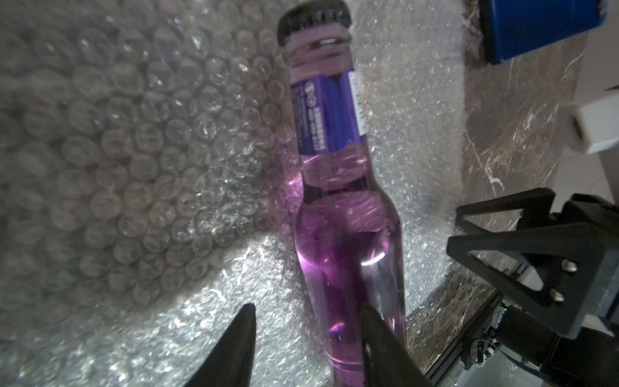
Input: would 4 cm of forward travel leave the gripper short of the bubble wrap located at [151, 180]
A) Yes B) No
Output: B
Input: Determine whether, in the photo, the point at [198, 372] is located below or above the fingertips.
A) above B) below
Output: B
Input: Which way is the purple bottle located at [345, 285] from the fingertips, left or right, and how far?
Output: Right by 1.6 cm.
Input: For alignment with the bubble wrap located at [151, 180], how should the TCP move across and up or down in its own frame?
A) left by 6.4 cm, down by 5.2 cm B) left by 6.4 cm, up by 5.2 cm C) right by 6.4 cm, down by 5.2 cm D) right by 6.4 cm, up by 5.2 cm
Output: B
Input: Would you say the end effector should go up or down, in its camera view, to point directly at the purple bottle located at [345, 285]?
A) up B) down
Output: A
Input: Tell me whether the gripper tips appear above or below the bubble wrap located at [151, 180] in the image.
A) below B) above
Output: A
